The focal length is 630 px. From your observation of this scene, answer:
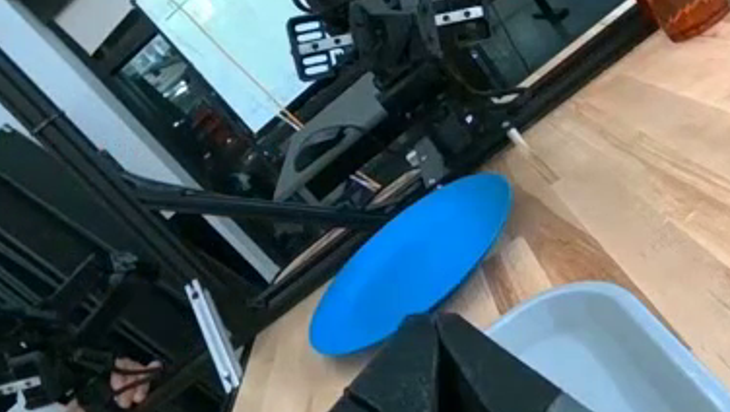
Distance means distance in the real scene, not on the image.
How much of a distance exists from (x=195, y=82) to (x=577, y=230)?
2.852 meters

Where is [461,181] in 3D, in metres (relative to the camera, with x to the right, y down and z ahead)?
(0.101, -0.025, 0.661)

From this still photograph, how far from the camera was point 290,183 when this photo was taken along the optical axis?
3.771ft

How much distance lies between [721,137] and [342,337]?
1.172ft

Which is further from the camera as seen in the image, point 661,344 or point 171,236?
point 171,236

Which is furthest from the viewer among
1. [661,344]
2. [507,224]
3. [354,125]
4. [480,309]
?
[354,125]

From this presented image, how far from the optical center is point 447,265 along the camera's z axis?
57.6cm

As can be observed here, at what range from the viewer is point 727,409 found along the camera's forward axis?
0.241 metres

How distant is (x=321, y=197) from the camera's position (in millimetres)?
1133

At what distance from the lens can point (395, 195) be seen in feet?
2.720

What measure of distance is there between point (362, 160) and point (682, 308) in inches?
31.39

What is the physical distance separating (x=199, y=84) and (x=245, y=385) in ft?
8.557

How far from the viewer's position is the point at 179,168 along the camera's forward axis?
3127 millimetres

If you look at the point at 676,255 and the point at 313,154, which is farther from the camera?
the point at 313,154

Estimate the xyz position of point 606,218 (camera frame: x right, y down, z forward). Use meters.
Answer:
(0.178, 0.010, 0.459)

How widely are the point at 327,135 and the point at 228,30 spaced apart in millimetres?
2151

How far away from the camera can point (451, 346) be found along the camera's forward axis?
0.089 metres

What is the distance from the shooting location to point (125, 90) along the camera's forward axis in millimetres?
3029

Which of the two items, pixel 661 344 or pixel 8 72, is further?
pixel 8 72

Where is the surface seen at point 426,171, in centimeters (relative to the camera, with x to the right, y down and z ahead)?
(7.6, -4.1, 77.7)

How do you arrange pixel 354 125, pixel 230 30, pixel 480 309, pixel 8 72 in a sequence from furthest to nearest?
pixel 230 30, pixel 354 125, pixel 8 72, pixel 480 309

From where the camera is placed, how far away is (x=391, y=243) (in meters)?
0.701

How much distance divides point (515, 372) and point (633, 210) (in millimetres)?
402
